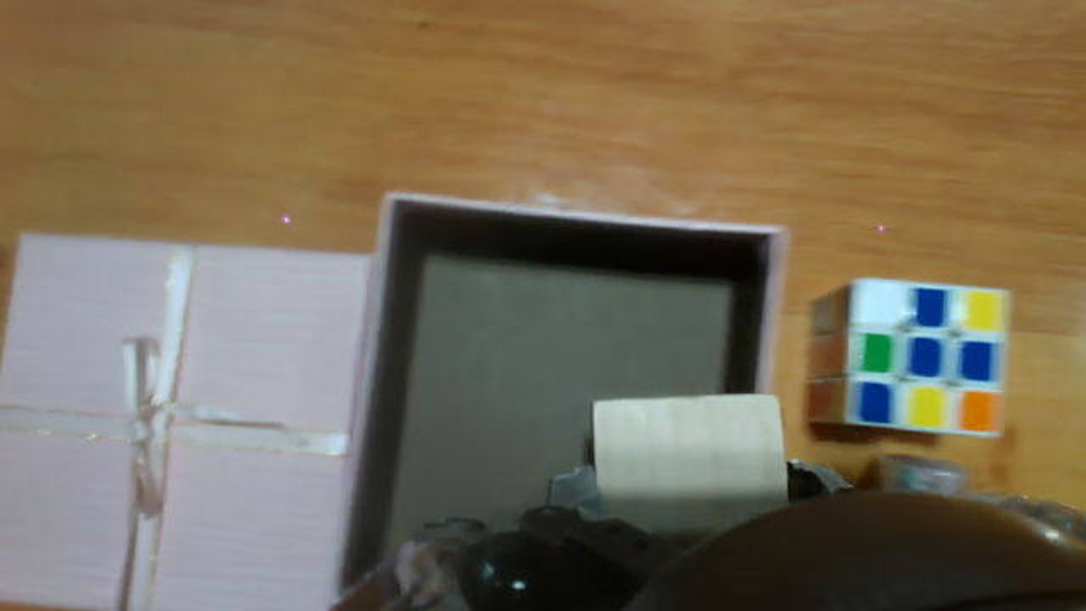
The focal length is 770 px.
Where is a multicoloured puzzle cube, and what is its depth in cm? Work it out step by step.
Position in the image: (906, 372)
Endpoints: (903, 428), (914, 282)
Apparent size = √((914 − 903)² + (428 − 282)²) = 146 px
True size ≈ 5.4 cm
Distance = focal length × true size ÷ apparent size = 770 × 5.4 ÷ 146 = 28.5 cm
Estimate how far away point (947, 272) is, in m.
0.346
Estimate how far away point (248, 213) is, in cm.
35.7
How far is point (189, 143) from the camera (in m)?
0.361
